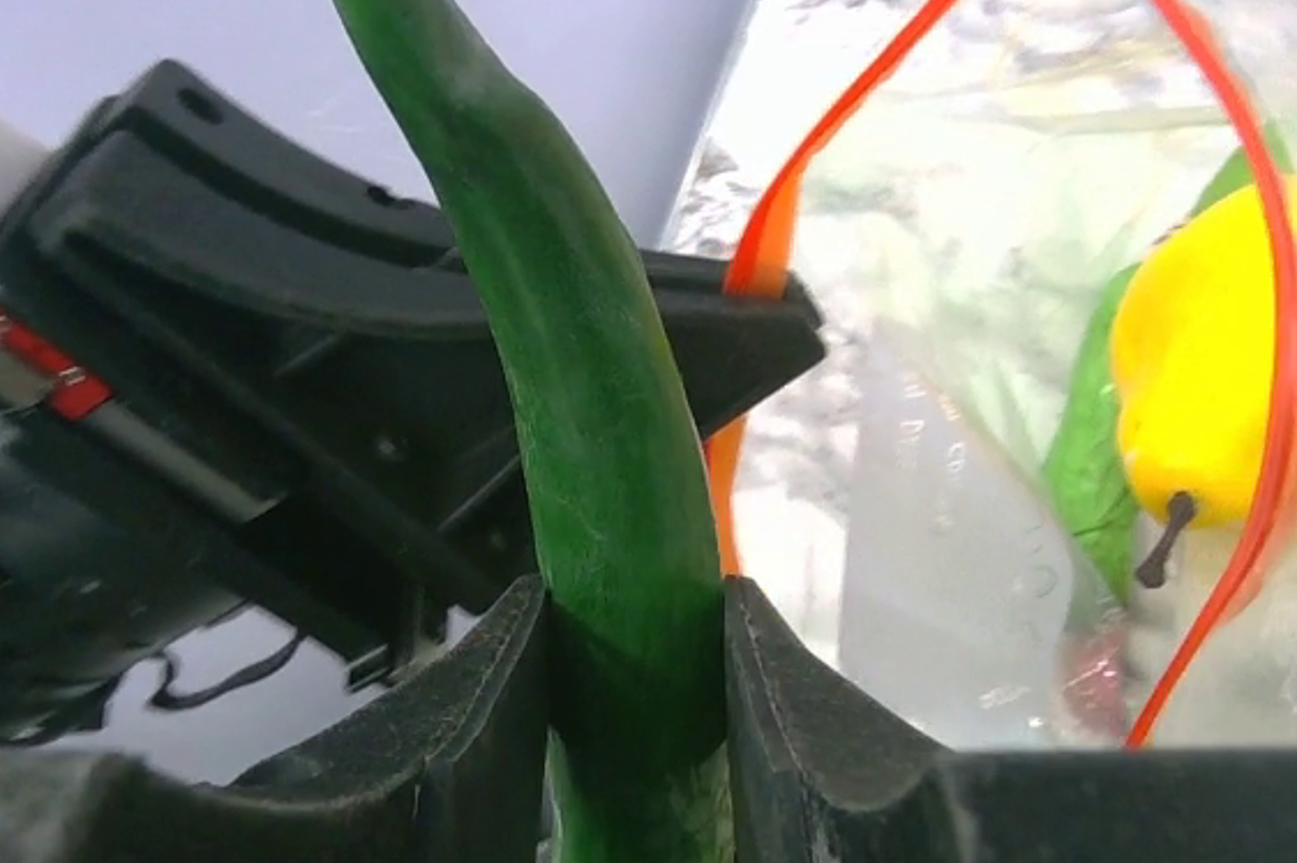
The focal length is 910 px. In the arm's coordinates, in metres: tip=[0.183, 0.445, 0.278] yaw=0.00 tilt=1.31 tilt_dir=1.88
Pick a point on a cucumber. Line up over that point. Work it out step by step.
Cucumber: pixel (605, 425)
Spot straight below the gripper: (1224, 675)
Error right in the image ≈ 0.022 m, after correcting for the viewing angle (in raw pixels, the point is left of the landing spot)
Error up in the image ≈ 0.018 m
Image right, in the arm's axes = (cos(yaw), sin(yaw)) = (cos(0.00), sin(0.00)) = (1.000, 0.000)
Image up, in the arm's axes = (-sin(yaw), cos(yaw)) = (0.000, 1.000)
Move = error right * image right + error up * image up = 0.022 * (1.000, 0.000) + 0.018 * (0.000, 1.000) = (0.022, 0.018) m
Target = tip + move = (0.183, 0.445) + (0.022, 0.018) = (0.205, 0.463) m
Distance to move = sqrt(0.022^2 + 0.018^2) = 0.028 m
Lined up to begin with (within 0.02 m)? 0.028 >= 0.02, so no
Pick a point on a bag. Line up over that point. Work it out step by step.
Bag: pixel (1118, 218)
Spot straight below the gripper: (1224, 675)
Error right in the image ≈ -0.006 m
Error up in the image ≈ 0.182 m
Image right, in the arm's axes = (cos(yaw), sin(yaw)) = (cos(0.00), sin(0.00)) = (1.000, 0.000)
Image up, in the arm's axes = (-sin(yaw), cos(yaw)) = (0.000, 1.000)
Move = error right * image right + error up * image up = -0.006 * (1.000, 0.000) + 0.182 * (0.000, 1.000) = (-0.006, 0.182) m
Target = tip + move = (0.183, 0.445) + (-0.006, 0.182) = (0.177, 0.627) m
Distance to move = sqrt((-0.006)^2 + 0.182^2) = 0.182 m
Lined up to begin with (within 0.02 m)? 0.182 >= 0.02, so no
